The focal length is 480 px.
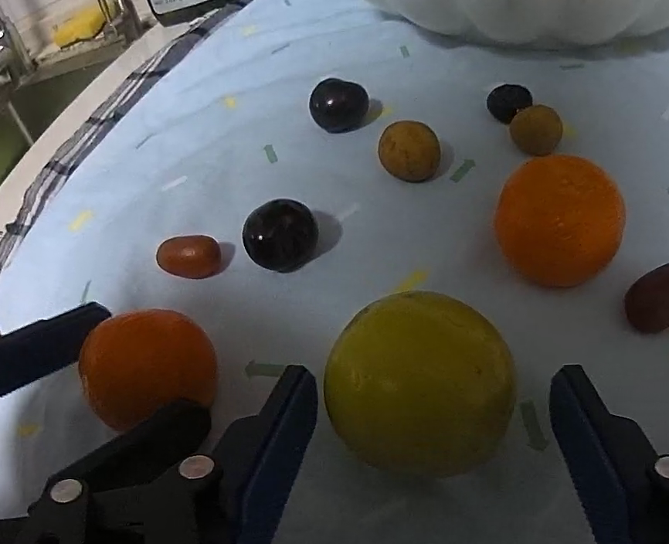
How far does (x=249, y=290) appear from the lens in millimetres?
184

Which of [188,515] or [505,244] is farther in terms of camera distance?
[505,244]

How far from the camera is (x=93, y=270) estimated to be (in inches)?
8.28

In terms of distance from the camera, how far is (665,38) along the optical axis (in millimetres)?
233

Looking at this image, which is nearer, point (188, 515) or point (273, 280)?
point (188, 515)

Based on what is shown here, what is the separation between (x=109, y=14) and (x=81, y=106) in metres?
0.289

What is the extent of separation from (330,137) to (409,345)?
0.508 feet

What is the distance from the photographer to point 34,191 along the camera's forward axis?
283 millimetres

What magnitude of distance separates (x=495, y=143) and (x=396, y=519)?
0.534 ft

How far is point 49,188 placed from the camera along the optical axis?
0.913 ft

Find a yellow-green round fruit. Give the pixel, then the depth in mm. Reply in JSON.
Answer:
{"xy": [419, 382], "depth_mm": 99}

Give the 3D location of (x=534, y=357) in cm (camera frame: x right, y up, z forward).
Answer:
(6.1, -2.7, 13.6)

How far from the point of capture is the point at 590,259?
0.134m

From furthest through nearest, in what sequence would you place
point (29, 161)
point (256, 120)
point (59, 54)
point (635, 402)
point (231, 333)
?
1. point (59, 54)
2. point (29, 161)
3. point (256, 120)
4. point (231, 333)
5. point (635, 402)

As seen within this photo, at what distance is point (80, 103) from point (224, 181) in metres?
0.260

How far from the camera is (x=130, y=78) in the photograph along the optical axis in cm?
35.9

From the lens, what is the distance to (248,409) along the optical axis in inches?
5.97

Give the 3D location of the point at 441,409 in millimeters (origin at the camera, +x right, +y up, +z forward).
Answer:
(22, -30, 98)
